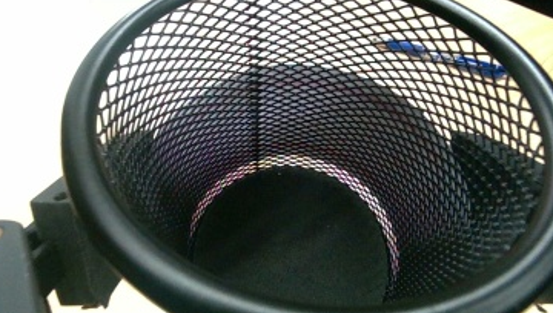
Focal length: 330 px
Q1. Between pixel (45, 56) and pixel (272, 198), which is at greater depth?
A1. pixel (45, 56)

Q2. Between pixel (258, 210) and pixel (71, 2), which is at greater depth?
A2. pixel (71, 2)

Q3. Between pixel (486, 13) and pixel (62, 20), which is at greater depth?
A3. pixel (486, 13)

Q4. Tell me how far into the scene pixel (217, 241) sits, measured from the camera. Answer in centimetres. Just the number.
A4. 14.1

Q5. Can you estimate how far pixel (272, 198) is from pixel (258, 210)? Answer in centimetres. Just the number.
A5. 0.9

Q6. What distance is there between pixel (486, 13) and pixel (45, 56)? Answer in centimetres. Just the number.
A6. 53.0

